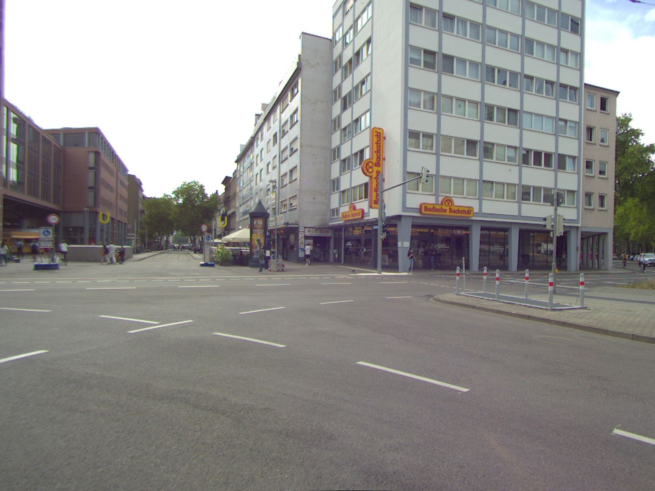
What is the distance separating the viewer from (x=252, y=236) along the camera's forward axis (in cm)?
3359

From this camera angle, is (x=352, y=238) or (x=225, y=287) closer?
(x=225, y=287)

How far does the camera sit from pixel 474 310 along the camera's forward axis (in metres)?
11.1

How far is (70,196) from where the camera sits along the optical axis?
2794 inches

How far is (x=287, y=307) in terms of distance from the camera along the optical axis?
10.4m

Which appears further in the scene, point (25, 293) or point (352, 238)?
point (352, 238)

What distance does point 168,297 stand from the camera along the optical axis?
1217 centimetres

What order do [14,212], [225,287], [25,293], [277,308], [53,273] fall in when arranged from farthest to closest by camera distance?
[14,212] > [53,273] > [225,287] > [25,293] > [277,308]

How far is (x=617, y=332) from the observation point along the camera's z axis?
7.89 metres

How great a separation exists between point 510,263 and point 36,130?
6426cm

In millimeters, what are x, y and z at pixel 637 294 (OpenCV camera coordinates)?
(12012, 1834, 14789)

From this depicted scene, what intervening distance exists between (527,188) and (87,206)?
68.2 m

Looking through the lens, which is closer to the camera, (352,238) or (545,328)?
(545,328)

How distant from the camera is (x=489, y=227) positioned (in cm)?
3407

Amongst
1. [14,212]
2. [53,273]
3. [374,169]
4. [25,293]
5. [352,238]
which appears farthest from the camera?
[14,212]

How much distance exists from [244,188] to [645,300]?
6630 cm

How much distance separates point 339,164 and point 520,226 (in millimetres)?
17256

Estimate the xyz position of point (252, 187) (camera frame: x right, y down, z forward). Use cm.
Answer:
(-1186, -888, 6533)

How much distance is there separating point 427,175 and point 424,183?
2.07 feet

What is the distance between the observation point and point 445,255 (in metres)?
32.1

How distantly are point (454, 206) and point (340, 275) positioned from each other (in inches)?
443

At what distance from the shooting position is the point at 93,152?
230 feet

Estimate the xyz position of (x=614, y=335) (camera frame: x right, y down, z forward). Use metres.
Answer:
(5.99, 1.81, 8.00)
